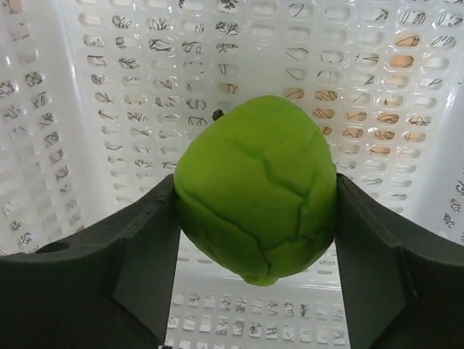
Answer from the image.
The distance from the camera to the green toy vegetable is 117 millimetres.
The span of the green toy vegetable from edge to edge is 61 millimetres.
